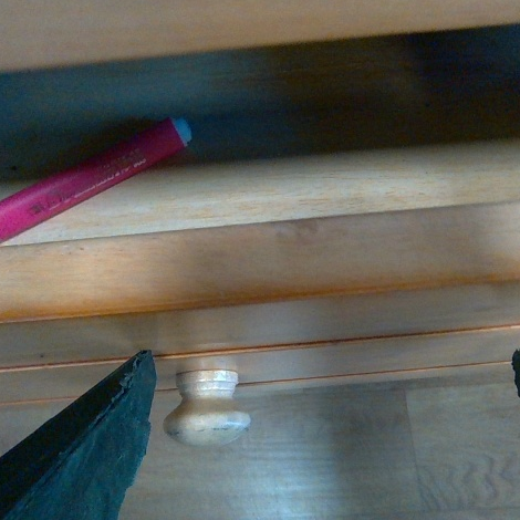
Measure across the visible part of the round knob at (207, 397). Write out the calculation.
Actual span ≈ 1.9 cm
Edges: (207, 370), (207, 445)
Apparent span = 445 - 370 = 75 px
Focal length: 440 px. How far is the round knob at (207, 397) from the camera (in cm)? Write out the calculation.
Distance from the camera = focal length × actual span / apparent span = 440 × 1.9 / 75 = 11.1 cm
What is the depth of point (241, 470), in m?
0.427
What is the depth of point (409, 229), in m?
0.073
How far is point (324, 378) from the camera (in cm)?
15.5
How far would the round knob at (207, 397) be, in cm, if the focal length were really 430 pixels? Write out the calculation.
Distance from the camera = focal length × actual span / apparent span = 430 × 1.9 / 75 = 10.9 cm
